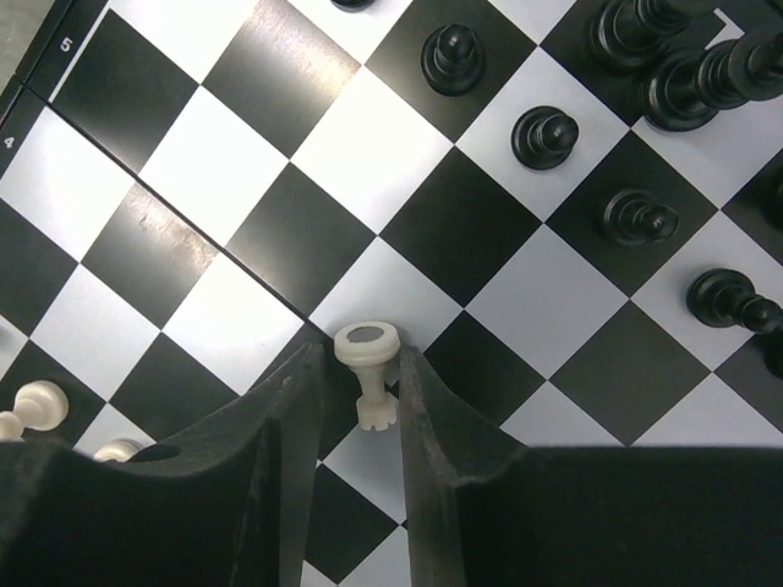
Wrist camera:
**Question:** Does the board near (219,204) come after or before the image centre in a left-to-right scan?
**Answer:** Before.

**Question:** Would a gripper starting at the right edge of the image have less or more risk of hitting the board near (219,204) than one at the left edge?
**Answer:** Less.

